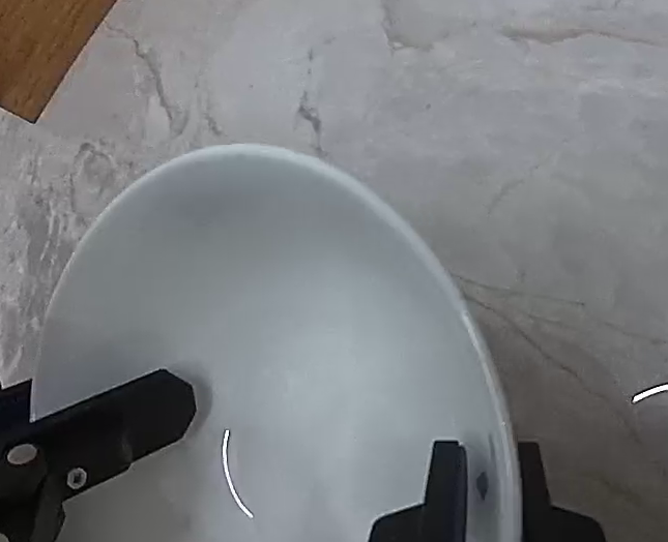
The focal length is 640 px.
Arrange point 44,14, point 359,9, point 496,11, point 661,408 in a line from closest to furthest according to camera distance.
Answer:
1. point 661,408
2. point 496,11
3. point 359,9
4. point 44,14

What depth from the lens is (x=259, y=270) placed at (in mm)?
146

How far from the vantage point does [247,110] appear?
25.6 cm

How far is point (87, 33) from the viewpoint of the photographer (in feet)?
1.188

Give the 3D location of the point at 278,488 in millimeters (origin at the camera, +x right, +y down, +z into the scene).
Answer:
(-16, 55, 156)

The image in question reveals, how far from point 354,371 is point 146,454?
0.057 meters

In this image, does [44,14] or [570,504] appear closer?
[570,504]

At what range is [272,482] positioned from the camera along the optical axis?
0.157 m

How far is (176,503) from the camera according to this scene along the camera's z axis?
0.158m

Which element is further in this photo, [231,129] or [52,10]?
[52,10]

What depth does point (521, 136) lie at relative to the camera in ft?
0.606

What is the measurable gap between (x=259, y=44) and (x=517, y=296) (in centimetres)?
16.4

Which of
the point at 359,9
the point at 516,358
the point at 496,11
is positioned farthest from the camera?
the point at 359,9

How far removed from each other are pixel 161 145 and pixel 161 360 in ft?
0.500

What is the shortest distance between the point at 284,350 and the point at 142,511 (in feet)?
0.195

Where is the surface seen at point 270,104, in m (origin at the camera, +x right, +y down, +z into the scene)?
(-0.027, -0.066, 0.249)

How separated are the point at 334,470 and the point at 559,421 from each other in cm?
6.1

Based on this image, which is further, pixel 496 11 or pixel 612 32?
pixel 496 11

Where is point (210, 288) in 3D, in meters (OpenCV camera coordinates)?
(-0.030, 0.004, 0.151)

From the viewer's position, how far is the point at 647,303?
0.152 metres

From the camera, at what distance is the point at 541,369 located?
0.163 metres

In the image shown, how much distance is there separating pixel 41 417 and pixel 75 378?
18mm

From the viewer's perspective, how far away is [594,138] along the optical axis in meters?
0.172
